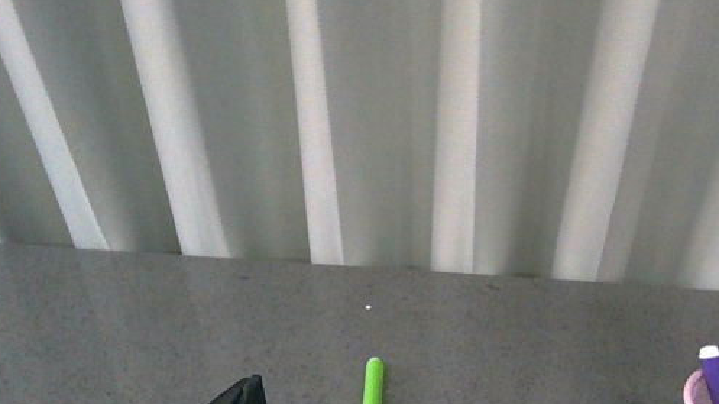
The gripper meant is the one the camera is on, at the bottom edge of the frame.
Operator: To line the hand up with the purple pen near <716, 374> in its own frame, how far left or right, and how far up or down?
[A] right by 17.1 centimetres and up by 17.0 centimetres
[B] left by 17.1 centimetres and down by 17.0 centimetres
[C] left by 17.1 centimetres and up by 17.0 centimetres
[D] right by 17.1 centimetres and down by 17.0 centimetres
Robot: [D]
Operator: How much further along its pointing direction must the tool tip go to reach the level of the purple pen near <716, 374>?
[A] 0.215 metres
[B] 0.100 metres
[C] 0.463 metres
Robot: [A]
